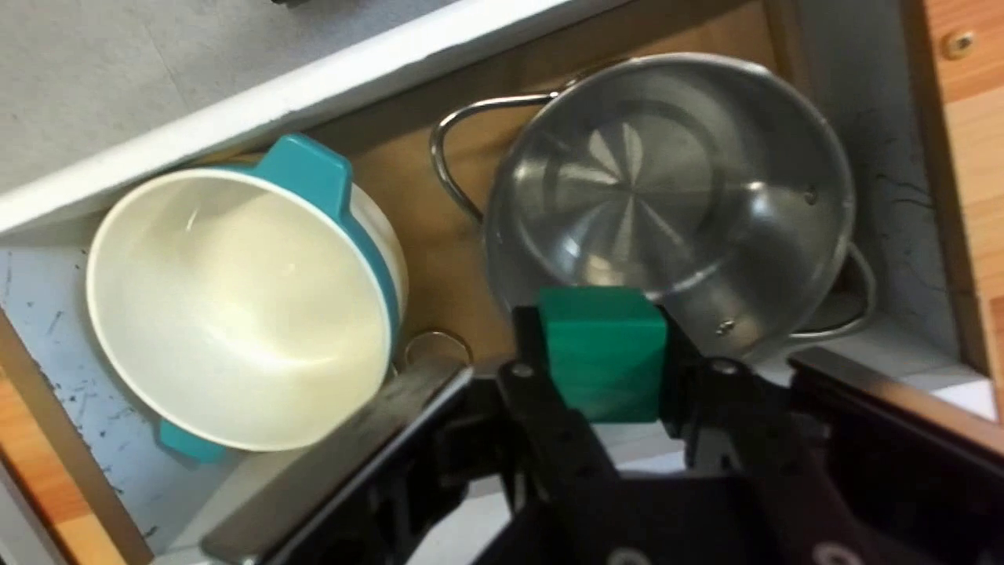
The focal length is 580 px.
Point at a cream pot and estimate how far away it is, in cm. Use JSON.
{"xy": [235, 314], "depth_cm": 29.7}
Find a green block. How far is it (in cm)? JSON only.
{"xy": [608, 362], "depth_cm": 14.3}
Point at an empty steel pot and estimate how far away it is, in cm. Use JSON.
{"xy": [658, 180], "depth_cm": 23.3}
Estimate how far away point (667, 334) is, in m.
0.144
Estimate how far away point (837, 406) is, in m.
0.116
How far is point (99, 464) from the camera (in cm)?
24.6
